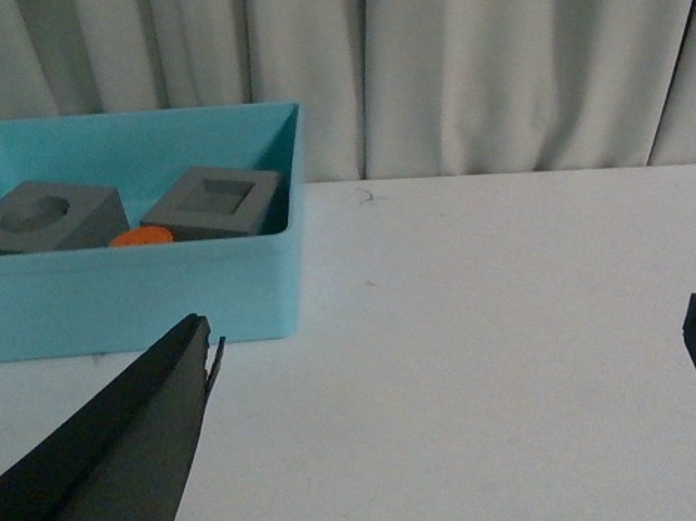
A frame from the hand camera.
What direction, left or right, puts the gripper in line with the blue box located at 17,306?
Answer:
left
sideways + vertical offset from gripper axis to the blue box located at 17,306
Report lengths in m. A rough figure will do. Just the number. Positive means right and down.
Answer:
(-0.26, 0.21)
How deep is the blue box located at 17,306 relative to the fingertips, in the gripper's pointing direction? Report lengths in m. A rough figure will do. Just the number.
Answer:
0.23
